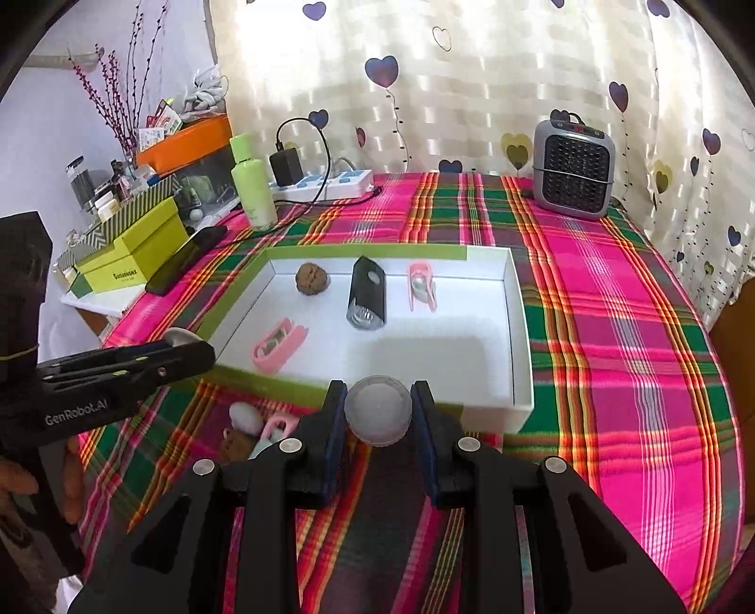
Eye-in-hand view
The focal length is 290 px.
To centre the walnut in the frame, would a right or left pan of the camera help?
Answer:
left
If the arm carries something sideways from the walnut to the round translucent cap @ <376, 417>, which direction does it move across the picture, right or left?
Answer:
right
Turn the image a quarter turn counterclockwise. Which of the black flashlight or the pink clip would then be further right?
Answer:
the pink clip
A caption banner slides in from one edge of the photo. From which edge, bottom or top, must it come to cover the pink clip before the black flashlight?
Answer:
bottom
